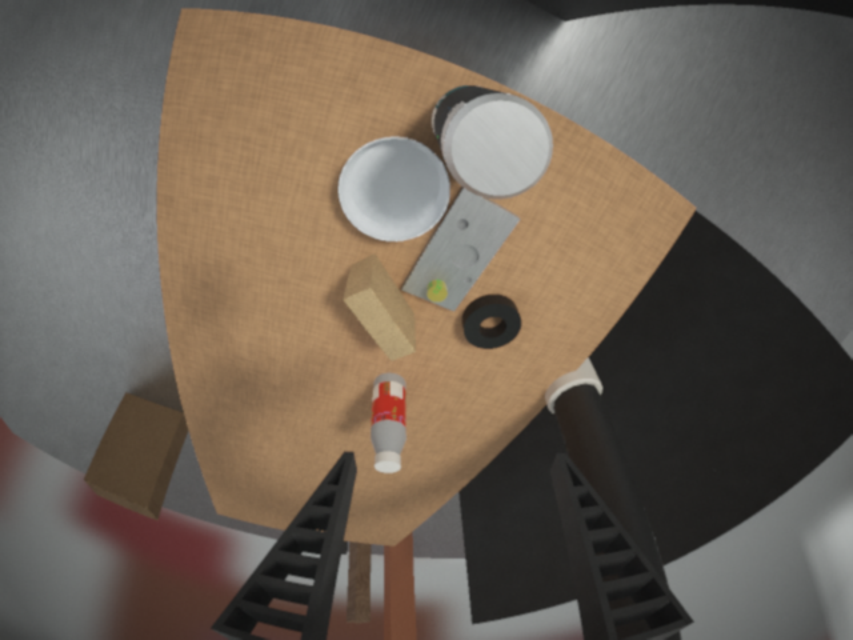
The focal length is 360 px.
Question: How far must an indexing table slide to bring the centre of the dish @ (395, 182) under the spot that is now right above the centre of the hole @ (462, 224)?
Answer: 2.9 inches.

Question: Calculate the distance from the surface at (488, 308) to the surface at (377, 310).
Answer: 5.1 inches.

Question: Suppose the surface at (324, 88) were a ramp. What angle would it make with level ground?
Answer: 0 deg.

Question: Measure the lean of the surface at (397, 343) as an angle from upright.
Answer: 89 deg.

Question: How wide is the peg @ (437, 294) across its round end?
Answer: 0.8 inches.

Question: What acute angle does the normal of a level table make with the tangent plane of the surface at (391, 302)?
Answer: 0 deg.

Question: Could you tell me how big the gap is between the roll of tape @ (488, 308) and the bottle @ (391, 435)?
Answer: 4.4 inches.

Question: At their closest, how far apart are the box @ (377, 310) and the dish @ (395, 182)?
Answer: 1.1 inches.

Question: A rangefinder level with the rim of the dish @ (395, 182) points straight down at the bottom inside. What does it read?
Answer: 0.7 inches.

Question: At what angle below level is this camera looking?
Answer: 51 deg.

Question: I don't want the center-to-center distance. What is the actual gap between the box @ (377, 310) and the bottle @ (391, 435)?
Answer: 3.5 inches.

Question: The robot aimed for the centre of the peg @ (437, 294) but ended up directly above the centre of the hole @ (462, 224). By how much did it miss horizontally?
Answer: 3.0 inches.

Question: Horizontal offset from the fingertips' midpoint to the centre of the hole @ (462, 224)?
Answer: 1.4 inches.

